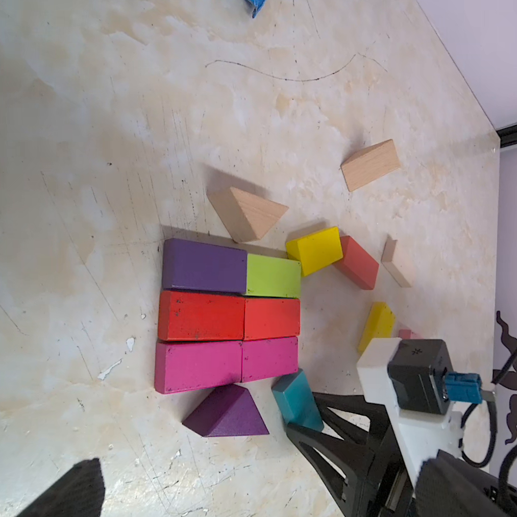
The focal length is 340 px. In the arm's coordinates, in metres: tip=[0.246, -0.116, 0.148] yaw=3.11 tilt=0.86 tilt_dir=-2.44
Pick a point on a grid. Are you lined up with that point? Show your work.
Grid: pixel (228, 314)
Going straight down, the gripper lands at: (99, 393)
Gap right in the picture ~ 0.082 m
Gap up in the picture ~ 0.042 m
Picture right, in the arm's axes = (cos(yaw), sin(yaw)) = (cos(3.11), sin(3.11)) = (-1.000, 0.032)
Picture up, in the arm's axes = (-sin(yaw), cos(yaw)) = (-0.032, -1.000)
Move = gap right * picture right + gap up * picture up = 0.082 * (-1.000, 0.032) + 0.042 * (-0.032, -1.000) = (-0.083, -0.039) m
Goal = tip + move = (0.246, -0.116) + (-0.083, -0.039) = (0.163, -0.155) m
Length of the move = sqrt((-0.083)**2 + (-0.039)**2) = 0.092 m
Lined up (within 0.02 m)? 0.092 >= 0.02, so no
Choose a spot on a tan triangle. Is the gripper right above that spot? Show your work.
Tan triangle: pixel (248, 214)
Going straight down, the gripper lands at: (99, 393)
Gap right in the picture ~ 0.086 m
Gap up in the picture ~ 0.107 m
Picture right, in the arm's axes = (cos(yaw), sin(yaw)) = (cos(3.11), sin(3.11)) = (-1.000, 0.032)
Picture up, in the arm's axes = (-sin(yaw), cos(yaw)) = (-0.032, -1.000)
Move = gap right * picture right + gap up * picture up = 0.086 * (-1.000, 0.032) + 0.107 * (-0.032, -1.000) = (-0.089, -0.104) m
Goal = tip + move = (0.246, -0.116) + (-0.089, -0.104) = (0.157, -0.220) m
Length of the move = sqrt((-0.089)**2 + (-0.104)**2) = 0.137 m
Lined up (within 0.02 m)? 0.137 >= 0.02, so no
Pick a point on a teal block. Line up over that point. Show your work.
Teal block: pixel (296, 399)
Going straight down, the gripper lands at: (99, 393)
Gap right in the picture ~ 0.153 m
Gap up in the picture ~ -0.025 m
Picture right, in the arm's axes = (cos(yaw), sin(yaw)) = (cos(3.11), sin(3.11)) = (-1.000, 0.032)
Picture up, in the arm's axes = (-sin(yaw), cos(yaw)) = (-0.032, -1.000)
Move = gap right * picture right + gap up * picture up = 0.153 * (-1.000, 0.032) + (-0.025) * (-0.032, -1.000) = (-0.152, 0.030) m
Goal = tip + move = (0.246, -0.116) + (-0.152, 0.030) = (0.094, -0.086) m
Length of the move = sqrt((-0.152)**2 + 0.030**2) = 0.155 m
Already lined up (within 0.02 m)? 0.155 >= 0.02, so no
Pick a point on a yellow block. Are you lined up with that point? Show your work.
Yellow block: pixel (313, 250)
Going straight down, the gripper lands at: (99, 393)
Gap right in the picture ~ 0.174 m
Gap up in the picture ~ 0.095 m
Picture right, in the arm's axes = (cos(yaw), sin(yaw)) = (cos(3.11), sin(3.11)) = (-1.000, 0.032)
Picture up, in the arm's axes = (-sin(yaw), cos(yaw)) = (-0.032, -1.000)
Move = gap right * picture right + gap up * picture up = 0.174 * (-1.000, 0.032) + 0.095 * (-0.032, -1.000) = (-0.177, -0.089) m
Goal = tip + move = (0.246, -0.116) + (-0.177, -0.089) = (0.069, -0.205) m
Length of the move = sqrt((-0.177)**2 + (-0.089)**2) = 0.198 m
Lined up (within 0.02 m)? 0.198 >= 0.02, so no
